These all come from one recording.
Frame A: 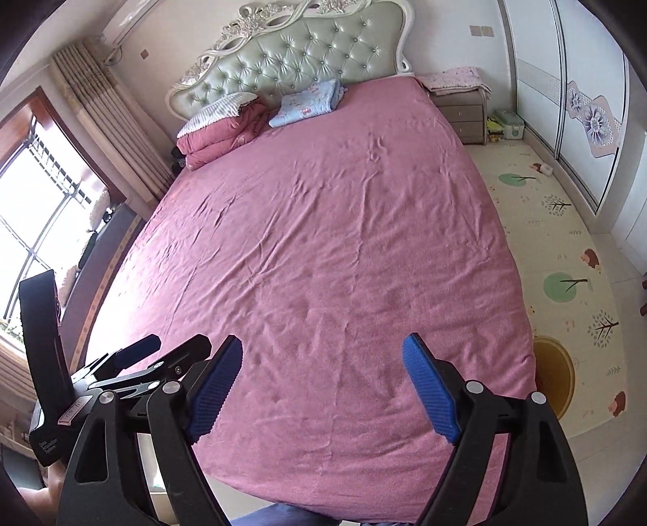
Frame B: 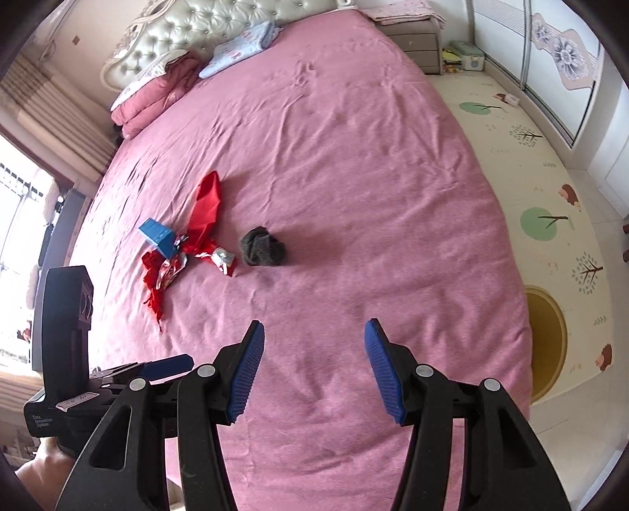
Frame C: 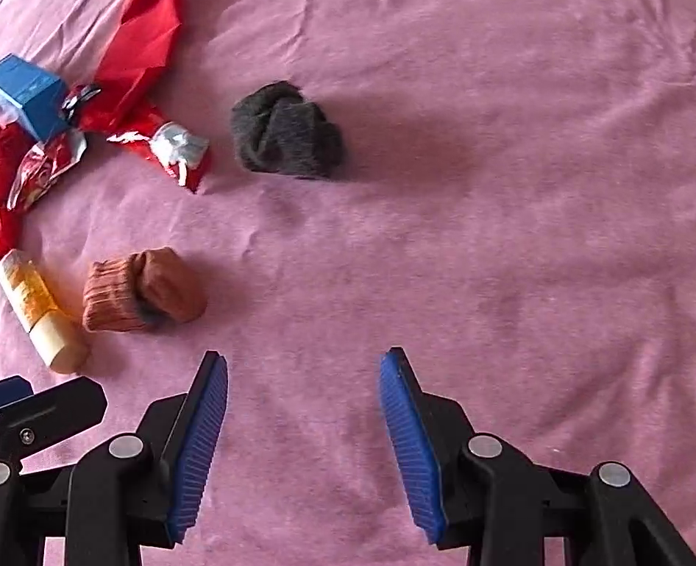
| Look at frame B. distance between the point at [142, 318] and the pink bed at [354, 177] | 53.9 cm |
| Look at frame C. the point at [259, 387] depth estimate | 25.4 cm |
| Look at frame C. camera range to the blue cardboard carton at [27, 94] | 29.0 cm |
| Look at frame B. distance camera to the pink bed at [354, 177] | 37.2 cm |
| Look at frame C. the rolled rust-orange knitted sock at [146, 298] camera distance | 25.4 cm |
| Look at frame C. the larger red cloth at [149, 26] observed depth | 34.3 cm |
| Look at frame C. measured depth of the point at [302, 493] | 23.5 cm |
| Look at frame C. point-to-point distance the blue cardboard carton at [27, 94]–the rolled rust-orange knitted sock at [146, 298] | 23.0 cm |
